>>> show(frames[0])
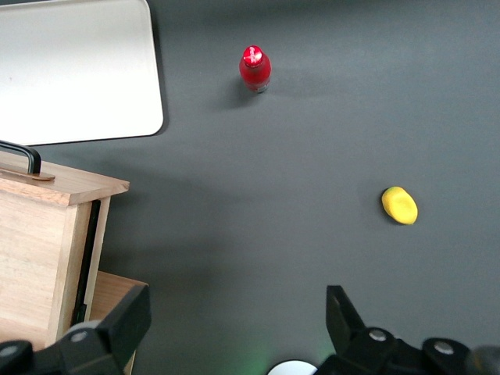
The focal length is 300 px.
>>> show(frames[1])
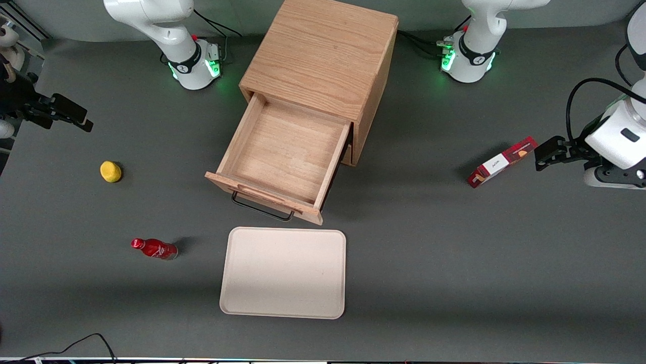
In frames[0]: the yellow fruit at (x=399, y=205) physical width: 5.6 centimetres
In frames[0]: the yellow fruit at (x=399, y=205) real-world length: 8.3 centimetres
